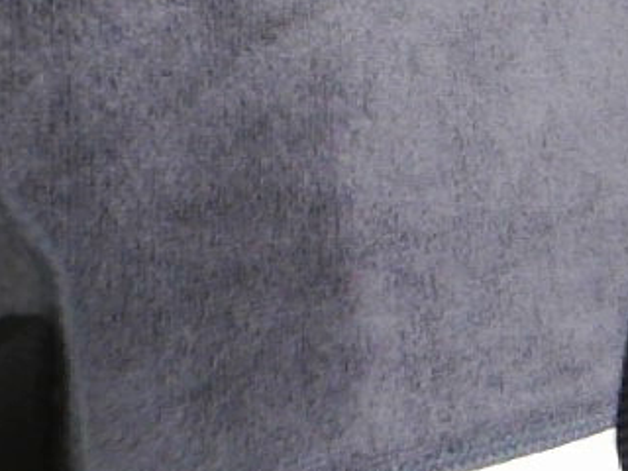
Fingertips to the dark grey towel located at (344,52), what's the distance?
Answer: 3.7in.
